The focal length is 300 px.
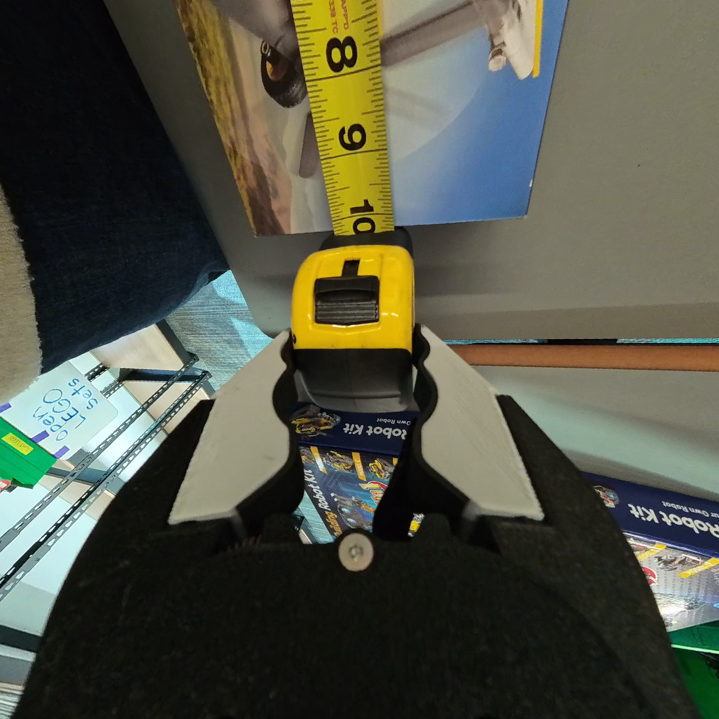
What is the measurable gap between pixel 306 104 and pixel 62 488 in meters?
1.492

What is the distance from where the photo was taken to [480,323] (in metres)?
0.270

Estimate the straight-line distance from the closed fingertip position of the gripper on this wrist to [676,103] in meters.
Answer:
0.206

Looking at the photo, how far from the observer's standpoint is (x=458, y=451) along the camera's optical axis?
0.243 feet

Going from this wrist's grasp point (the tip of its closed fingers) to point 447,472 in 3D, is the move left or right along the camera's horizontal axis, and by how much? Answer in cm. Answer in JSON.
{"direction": "right", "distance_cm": 2.1}

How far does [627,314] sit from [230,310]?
1.310 m

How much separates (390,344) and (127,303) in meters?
0.215

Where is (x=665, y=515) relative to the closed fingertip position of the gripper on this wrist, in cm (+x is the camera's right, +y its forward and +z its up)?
(28.8, 13.1, -16.1)

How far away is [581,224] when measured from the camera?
20.3 cm

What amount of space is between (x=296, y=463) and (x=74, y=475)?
147.8cm

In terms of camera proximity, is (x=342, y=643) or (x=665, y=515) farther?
(x=665, y=515)

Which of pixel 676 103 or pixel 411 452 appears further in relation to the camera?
pixel 676 103

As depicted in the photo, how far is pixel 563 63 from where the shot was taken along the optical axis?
0.160m

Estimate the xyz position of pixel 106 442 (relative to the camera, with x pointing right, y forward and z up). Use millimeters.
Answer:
(-1000, 1191, -326)

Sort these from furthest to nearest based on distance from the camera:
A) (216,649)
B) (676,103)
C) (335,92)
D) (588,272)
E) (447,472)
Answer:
(588,272), (676,103), (335,92), (447,472), (216,649)

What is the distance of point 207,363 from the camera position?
159.0cm

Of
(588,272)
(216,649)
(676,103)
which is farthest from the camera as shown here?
(588,272)

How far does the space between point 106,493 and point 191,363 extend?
0.633 metres

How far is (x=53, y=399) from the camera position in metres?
1.030

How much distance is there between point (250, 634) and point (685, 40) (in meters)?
0.279

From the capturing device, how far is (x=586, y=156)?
0.181 meters

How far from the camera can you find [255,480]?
0.067 m

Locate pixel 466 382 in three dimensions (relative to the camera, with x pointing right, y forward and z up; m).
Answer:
(0.034, 0.097, -0.007)

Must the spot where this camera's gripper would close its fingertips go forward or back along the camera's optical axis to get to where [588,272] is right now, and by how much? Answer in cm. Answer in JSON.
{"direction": "forward", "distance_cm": 6.9}

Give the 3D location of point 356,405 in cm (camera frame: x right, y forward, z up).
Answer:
(-0.1, 13.0, -2.0)

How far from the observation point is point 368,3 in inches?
4.04

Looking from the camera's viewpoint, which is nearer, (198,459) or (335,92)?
(198,459)
